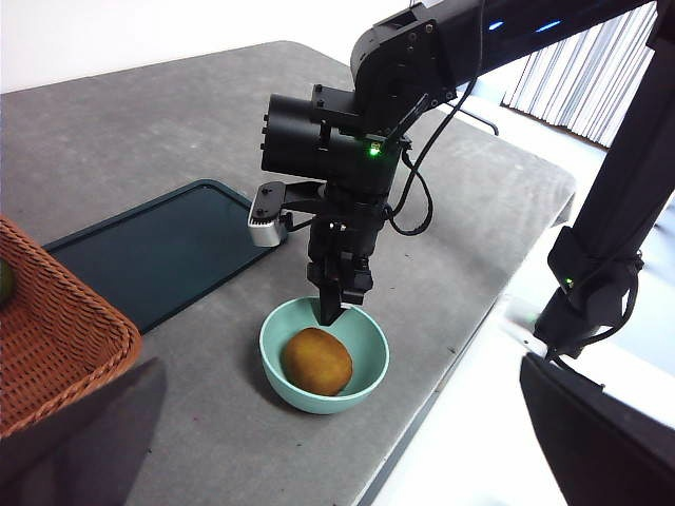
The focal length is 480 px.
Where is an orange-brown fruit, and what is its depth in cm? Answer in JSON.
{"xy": [315, 361], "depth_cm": 43.6}
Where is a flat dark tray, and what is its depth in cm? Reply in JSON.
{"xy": [159, 254], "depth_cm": 55.3}
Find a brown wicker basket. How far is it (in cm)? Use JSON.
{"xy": [52, 337], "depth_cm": 42.9}
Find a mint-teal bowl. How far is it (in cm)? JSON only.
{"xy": [268, 363], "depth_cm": 41.7}
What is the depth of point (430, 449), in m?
0.443
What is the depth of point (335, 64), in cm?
114.3
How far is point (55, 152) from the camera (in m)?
0.662
